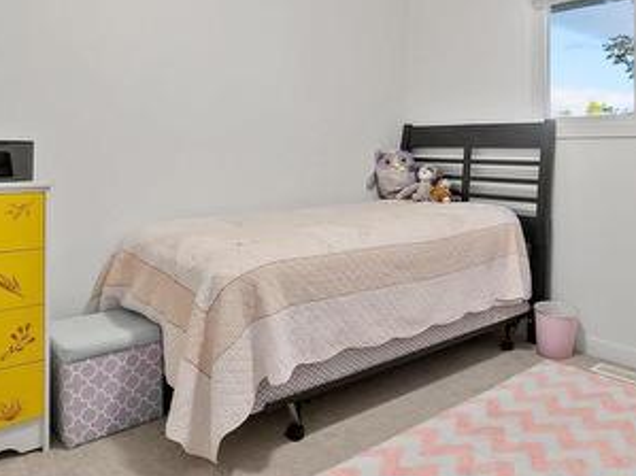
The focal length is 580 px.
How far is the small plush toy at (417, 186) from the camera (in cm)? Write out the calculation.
Opposite edges: (434, 167), (408, 200)
Real size ≈ 27.2 cm
Size in the image = √((434 - 408)² + (200 - 167)²) = 42 px
Depth = focal length × real size / size in the image = 580 × 27.2 / 42 = 375.6 cm
